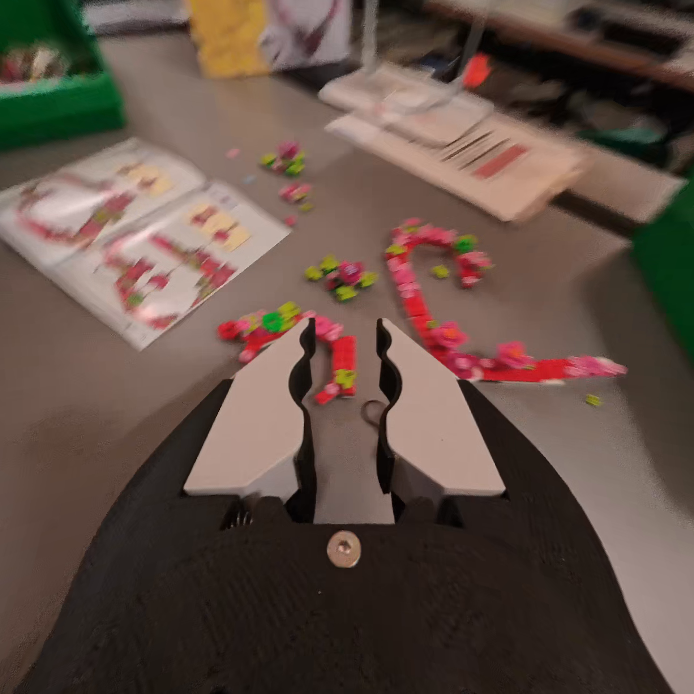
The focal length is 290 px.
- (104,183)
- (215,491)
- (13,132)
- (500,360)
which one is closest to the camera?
(215,491)

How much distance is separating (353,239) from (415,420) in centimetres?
25.1

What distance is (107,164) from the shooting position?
0.315 meters

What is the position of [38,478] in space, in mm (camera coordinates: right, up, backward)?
(-185, -79, -175)

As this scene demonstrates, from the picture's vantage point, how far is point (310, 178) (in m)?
0.341

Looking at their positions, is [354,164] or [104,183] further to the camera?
[354,164]

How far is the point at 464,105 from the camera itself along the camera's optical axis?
1.470 ft

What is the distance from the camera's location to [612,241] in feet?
1.048

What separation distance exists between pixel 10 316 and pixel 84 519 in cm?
17.5

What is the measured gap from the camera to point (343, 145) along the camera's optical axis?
0.380 meters

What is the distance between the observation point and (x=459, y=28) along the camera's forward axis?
129.5 centimetres

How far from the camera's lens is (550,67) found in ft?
4.002

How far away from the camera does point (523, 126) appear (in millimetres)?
436

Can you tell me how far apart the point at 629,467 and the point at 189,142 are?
537 millimetres

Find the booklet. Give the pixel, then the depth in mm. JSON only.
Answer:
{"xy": [131, 233], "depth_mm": 268}

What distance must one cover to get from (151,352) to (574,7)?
6.903ft

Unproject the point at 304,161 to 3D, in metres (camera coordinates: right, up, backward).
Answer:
(-0.052, 0.228, -0.357)

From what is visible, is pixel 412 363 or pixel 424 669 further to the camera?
pixel 412 363
